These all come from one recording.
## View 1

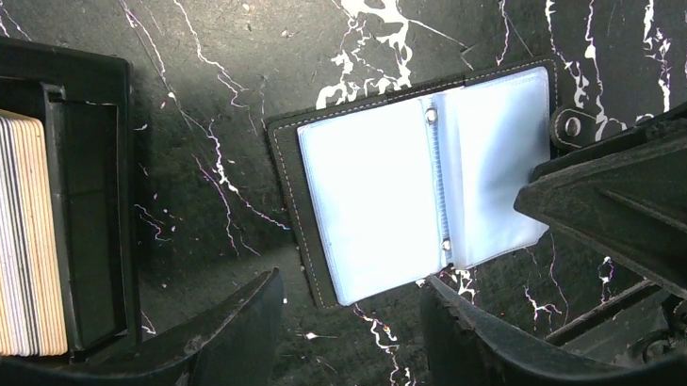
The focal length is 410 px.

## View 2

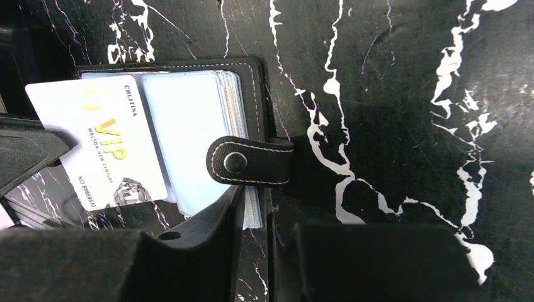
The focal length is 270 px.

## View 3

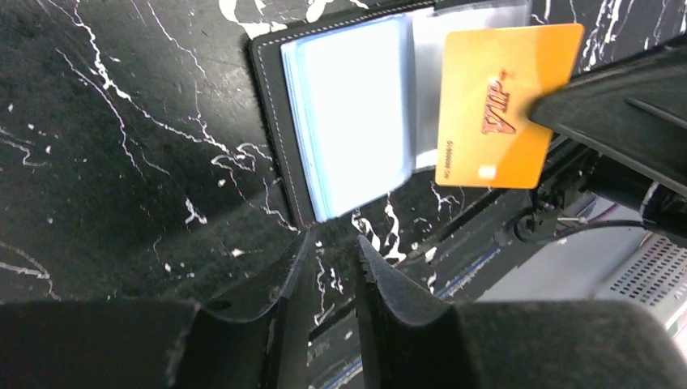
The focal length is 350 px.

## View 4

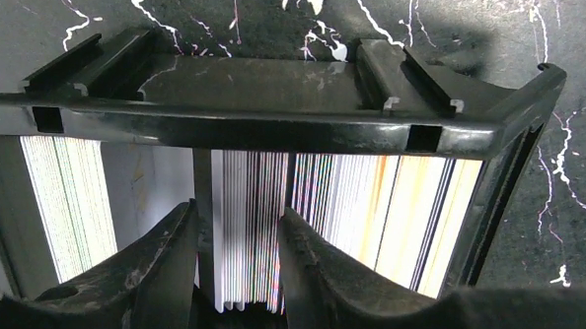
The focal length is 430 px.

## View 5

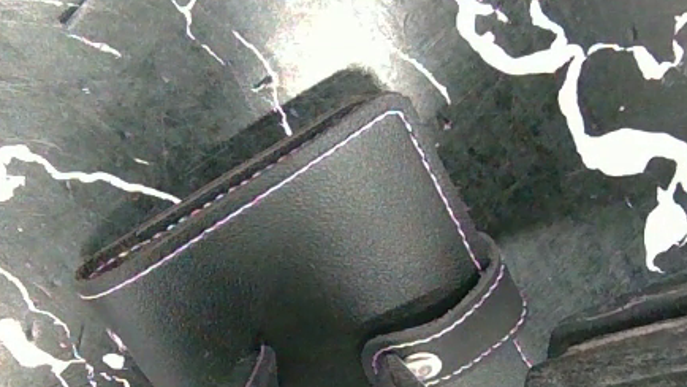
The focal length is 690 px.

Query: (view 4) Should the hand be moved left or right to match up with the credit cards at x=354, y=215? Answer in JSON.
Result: {"result": "right"}
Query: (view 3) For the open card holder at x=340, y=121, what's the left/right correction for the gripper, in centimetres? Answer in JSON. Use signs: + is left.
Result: {"left_cm": -0.4}
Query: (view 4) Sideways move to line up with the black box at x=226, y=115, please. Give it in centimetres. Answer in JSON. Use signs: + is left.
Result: {"left_cm": 0.1}
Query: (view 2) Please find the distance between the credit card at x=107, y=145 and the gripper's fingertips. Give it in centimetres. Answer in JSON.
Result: {"result_cm": 9.2}
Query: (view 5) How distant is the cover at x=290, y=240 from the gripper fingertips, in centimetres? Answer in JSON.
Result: {"result_cm": 2.8}
